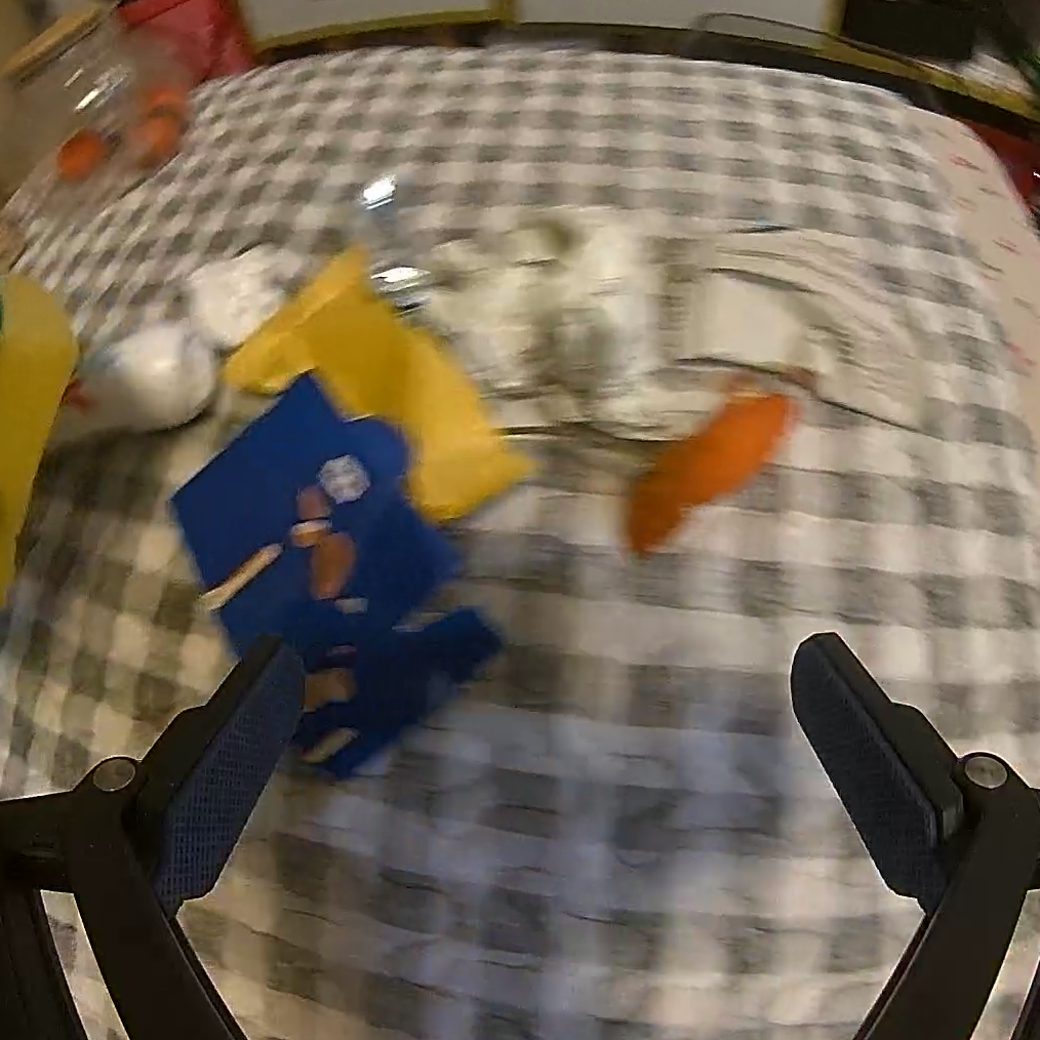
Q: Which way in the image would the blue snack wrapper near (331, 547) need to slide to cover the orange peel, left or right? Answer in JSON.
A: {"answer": "right"}
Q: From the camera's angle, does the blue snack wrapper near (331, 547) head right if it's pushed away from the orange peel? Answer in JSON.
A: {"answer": "no"}
